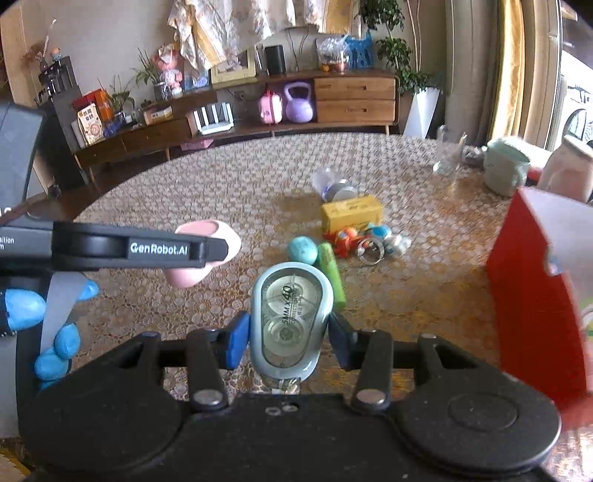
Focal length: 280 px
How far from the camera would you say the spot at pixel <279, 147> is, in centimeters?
55.7

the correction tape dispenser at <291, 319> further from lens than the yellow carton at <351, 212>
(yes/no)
no

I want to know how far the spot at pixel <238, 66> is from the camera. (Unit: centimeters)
158.2

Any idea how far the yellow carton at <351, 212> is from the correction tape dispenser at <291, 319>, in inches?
8.3

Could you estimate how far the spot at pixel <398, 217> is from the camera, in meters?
0.350

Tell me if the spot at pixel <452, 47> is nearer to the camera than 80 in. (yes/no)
yes

